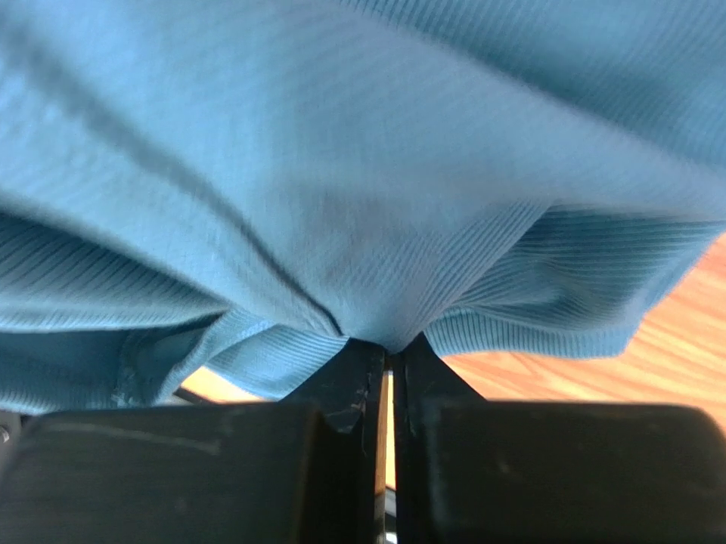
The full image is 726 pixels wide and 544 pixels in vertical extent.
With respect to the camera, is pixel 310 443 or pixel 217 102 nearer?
pixel 310 443

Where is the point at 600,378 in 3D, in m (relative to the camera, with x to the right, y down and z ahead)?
(0.074, 0.033, 0.147)

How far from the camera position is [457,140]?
0.099 meters

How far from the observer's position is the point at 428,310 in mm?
114

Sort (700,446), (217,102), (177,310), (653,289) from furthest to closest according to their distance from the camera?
(177,310)
(653,289)
(217,102)
(700,446)

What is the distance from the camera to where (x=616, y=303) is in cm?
12.0

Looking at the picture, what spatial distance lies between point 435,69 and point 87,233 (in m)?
0.089

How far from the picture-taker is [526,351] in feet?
0.462

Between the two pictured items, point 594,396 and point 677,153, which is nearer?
point 677,153

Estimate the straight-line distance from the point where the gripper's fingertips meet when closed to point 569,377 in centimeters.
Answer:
5.9

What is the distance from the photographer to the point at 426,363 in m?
0.104

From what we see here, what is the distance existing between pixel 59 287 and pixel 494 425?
121 mm

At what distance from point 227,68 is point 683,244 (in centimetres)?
10.7

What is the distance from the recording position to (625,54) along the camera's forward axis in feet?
0.340

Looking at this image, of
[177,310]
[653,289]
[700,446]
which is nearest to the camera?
[700,446]

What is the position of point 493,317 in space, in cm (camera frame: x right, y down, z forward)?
(3.7, 1.3, 13.6)

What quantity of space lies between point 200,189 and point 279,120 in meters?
0.025

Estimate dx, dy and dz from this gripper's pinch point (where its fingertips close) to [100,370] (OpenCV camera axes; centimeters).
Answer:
(-10.6, 2.0, 3.6)

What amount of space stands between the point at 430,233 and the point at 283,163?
0.035 metres

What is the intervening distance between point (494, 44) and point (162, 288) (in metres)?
0.104

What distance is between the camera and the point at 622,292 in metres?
0.118

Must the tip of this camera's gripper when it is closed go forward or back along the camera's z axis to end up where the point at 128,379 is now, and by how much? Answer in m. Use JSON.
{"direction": "forward", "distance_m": 0.039}

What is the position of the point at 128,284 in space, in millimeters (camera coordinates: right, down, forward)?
(-61, 3, 130)

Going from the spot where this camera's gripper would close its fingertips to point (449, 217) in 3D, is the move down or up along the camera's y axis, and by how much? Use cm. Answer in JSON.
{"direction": "up", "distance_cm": 2.9}

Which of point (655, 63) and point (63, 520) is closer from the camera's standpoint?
point (63, 520)

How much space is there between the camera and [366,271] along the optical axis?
111 millimetres

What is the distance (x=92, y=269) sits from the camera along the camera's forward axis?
0.410 ft
